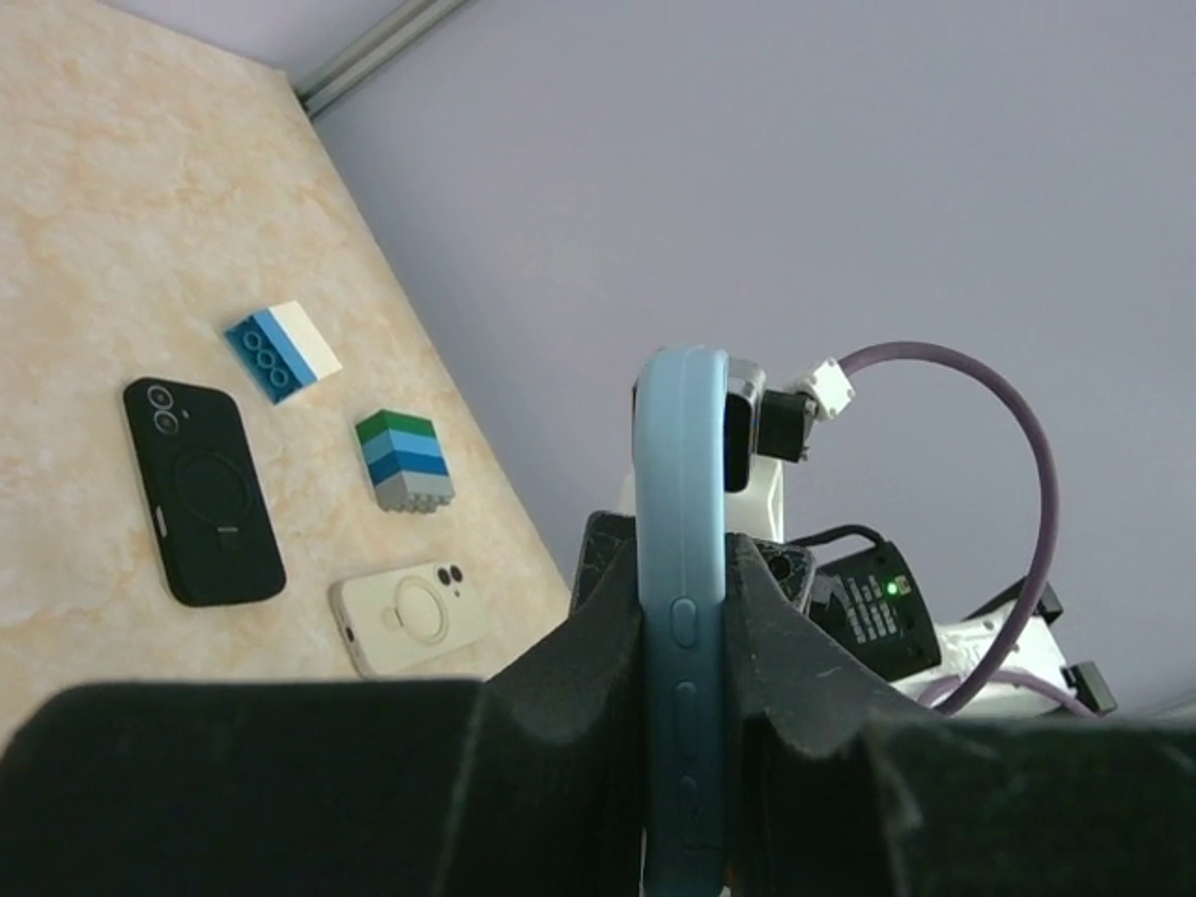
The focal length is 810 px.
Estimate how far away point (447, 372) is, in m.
0.861
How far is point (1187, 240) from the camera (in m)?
0.751
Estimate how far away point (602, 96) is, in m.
0.843
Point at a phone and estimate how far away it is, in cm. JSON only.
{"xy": [212, 527], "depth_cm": 49.6}
